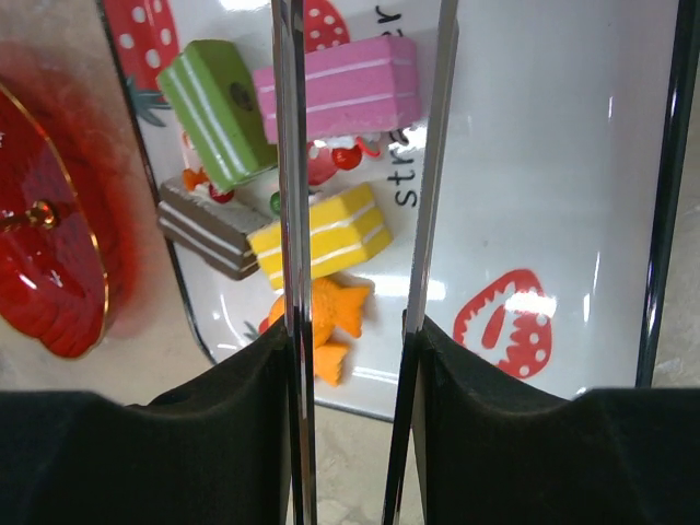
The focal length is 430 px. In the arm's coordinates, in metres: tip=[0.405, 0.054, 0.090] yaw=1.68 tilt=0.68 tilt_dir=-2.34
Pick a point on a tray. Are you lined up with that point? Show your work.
Tray: at (543, 235)
Going straight down, the gripper lands at: (424, 250)
Offset right in the picture ≈ 0.052 m
Offset up in the picture ≈ 0.015 m
Picture right, in the arm's axes = (cos(yaw), sin(yaw)) = (cos(1.68), sin(1.68)) = (-0.109, 0.994)
Picture up, in the arm's axes = (-sin(yaw), cos(yaw)) = (-0.994, -0.109)
Move = offset right · picture right + offset up · picture up = 0.052 · (-0.109, 0.994) + 0.015 · (-0.994, -0.109) = (-0.021, 0.050) m
Goal = tip + move = (0.405, 0.054) + (-0.021, 0.050) = (0.384, 0.104) m
Distance to move = √((-0.021)² + 0.050²) = 0.054 m
Lined up (within 0.02 m)? 0.054 ≥ 0.02, so no
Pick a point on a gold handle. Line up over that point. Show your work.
Gold handle: at (42, 216)
Going straight down, the gripper lands at: (424, 250)
Offset right in the picture ≈ -0.322 m
Offset up in the picture ≈ -0.018 m (measured in the arm's xy plane; from this camera angle, the point appears above the landing spot)
Picture right, in the arm's axes = (cos(yaw), sin(yaw)) = (cos(1.68), sin(1.68)) = (-0.109, 0.994)
Picture up, in the arm's axes = (-sin(yaw), cos(yaw)) = (-0.994, -0.109)
Move = offset right · picture right + offset up · picture up = -0.322 · (-0.109, 0.994) + (-0.018) · (-0.994, -0.109) = (0.053, -0.318) m
Goal = tip + move = (0.405, 0.054) + (0.053, -0.318) = (0.458, -0.264) m
Distance to move = √(0.053² + (-0.318)²) = 0.322 m
Lined up already (within 0.02 m)? 0.322 ≥ 0.02, so no
